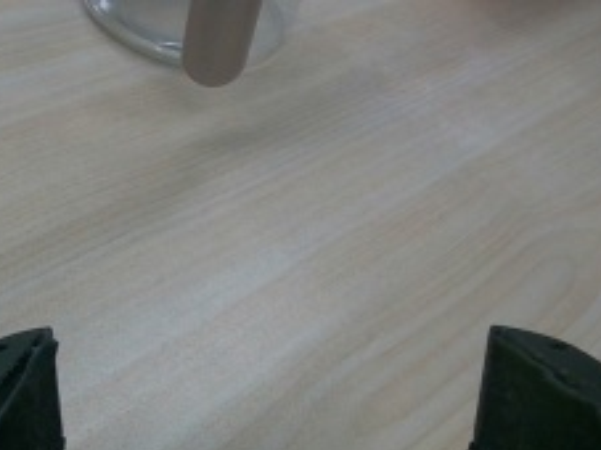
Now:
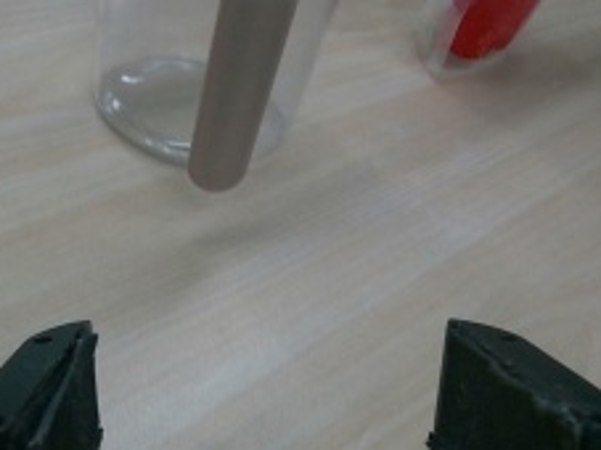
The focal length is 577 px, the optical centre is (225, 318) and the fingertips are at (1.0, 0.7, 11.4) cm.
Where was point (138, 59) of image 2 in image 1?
out of view
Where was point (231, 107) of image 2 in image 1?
out of view
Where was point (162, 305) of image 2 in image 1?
[156, 210]
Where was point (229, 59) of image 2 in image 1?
out of view
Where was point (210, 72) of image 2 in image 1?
out of view
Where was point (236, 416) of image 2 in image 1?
[237, 324]
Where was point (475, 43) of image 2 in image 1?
out of view
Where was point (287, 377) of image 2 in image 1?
[291, 283]
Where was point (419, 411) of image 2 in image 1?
[429, 322]
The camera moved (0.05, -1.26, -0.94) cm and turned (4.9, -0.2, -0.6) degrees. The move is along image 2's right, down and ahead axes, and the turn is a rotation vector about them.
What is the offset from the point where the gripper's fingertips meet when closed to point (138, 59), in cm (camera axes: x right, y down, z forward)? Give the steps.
Same point in image 1: out of view, so can't triangulate
Estimated depth: about 18.5 cm
Right of the camera = (x - centre x) * depth / focal length = (138 - 225) * 18.5 / 577 = -2.8 cm
Down from the camera = (y - centre y) * depth / focal length = (59 - 318) * 18.5 / 577 = -8.3 cm
From the fingertips = (right, down, depth) - fingertips = (-2.8, -8.3, 18.5) - (1.0, 0.7, 11.4) = (-3.8, -9.0, 7.1) cm
Between the fingers? no
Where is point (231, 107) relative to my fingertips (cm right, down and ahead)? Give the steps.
Same point in image 1: out of view, so can't triangulate
Estimated depth: about 15.7 cm
Right of the camera = (x - centre x) * depth / focal length = (231 - 225) * 15.7 / 577 = 0.2 cm
Down from the camera = (y - centre y) * depth / focal length = (107 - 318) * 15.7 / 577 = -5.7 cm
From the fingertips = (right, down, depth) - fingertips = (0.2, -5.7, 15.7) - (1.0, 0.7, 11.4) = (-0.8, -6.4, 4.3) cm
Between the fingers? no
